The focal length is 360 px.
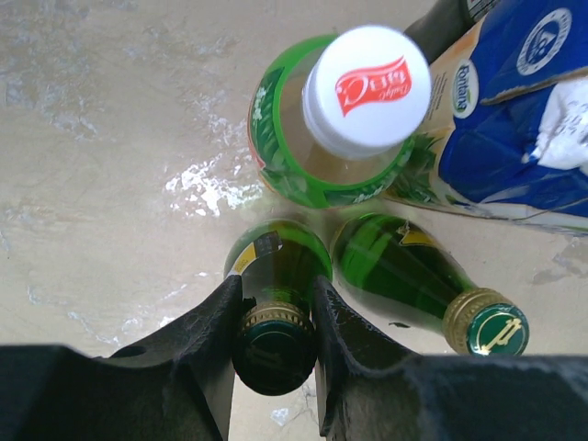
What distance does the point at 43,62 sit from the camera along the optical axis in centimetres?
27.7

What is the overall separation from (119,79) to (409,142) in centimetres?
25.8

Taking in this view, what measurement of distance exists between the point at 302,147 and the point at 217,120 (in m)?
0.207

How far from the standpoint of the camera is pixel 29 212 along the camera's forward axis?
287 mm

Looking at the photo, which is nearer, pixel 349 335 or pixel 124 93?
pixel 349 335

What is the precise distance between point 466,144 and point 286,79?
0.061 m

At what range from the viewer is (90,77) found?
28.1cm

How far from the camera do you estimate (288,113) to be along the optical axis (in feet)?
0.351

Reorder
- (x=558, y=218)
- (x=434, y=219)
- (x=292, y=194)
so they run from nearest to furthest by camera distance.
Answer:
(x=558, y=218), (x=292, y=194), (x=434, y=219)

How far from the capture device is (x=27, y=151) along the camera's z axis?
0.283 m

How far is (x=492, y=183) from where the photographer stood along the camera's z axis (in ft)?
0.340

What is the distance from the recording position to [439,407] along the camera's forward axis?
0.031 metres

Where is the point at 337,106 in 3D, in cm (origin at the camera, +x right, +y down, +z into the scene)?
(0.9, -2.7, 8.3)

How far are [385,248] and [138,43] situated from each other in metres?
0.249

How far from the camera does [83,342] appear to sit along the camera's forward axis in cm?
30.1

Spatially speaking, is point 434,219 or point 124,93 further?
point 434,219

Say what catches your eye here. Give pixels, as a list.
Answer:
- green bottle (276, 342)

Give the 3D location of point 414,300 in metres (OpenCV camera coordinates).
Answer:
(0.056, 0.037, 0.172)
